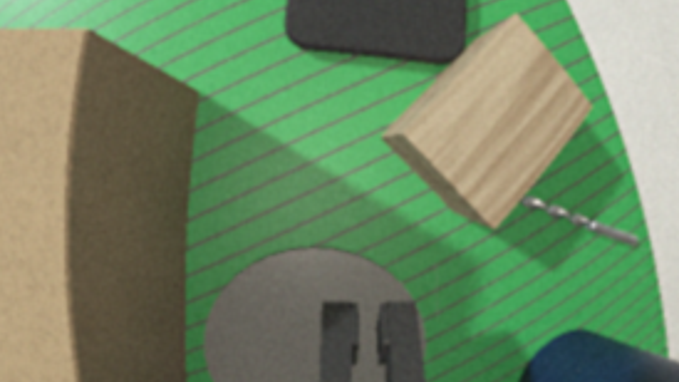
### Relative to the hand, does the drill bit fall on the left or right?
right

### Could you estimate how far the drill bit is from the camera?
approx. 0.172m

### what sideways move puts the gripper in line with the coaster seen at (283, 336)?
0.032m to the left

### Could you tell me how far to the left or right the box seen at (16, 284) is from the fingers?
0.076m to the left

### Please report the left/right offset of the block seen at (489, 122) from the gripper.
0.040m to the right

